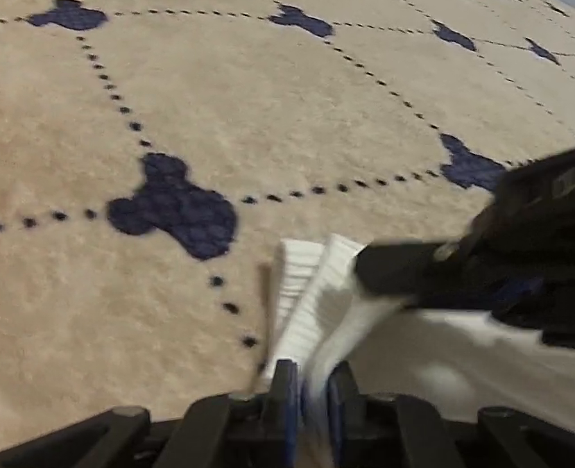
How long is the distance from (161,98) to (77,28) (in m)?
0.112

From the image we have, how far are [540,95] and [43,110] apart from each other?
0.477 meters

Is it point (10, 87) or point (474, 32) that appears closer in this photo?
point (10, 87)

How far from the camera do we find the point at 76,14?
346 mm

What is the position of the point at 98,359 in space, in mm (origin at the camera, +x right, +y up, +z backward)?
(-65, -43, -168)

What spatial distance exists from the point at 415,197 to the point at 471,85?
0.218m

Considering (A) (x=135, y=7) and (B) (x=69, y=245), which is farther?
(A) (x=135, y=7)

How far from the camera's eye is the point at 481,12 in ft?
2.206

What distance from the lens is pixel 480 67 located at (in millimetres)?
491

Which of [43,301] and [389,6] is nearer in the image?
[43,301]

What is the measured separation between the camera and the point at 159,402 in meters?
0.164

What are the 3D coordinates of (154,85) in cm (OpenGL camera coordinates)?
(-8.1, 9.0, -29.9)

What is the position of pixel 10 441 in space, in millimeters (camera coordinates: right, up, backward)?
(-88, -65, -137)

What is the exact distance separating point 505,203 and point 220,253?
0.131 meters

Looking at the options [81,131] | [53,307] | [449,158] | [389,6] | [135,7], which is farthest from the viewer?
[389,6]

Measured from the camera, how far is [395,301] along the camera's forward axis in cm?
15.7

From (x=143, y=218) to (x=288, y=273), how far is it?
0.069 meters

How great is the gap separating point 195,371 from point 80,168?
11.6cm

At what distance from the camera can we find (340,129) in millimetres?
320

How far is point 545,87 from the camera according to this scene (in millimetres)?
525

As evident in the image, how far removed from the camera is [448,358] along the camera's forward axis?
19.7 centimetres

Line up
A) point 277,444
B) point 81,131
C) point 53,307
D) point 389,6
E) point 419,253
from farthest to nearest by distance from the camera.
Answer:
point 389,6 → point 81,131 → point 53,307 → point 419,253 → point 277,444

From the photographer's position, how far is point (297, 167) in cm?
27.9
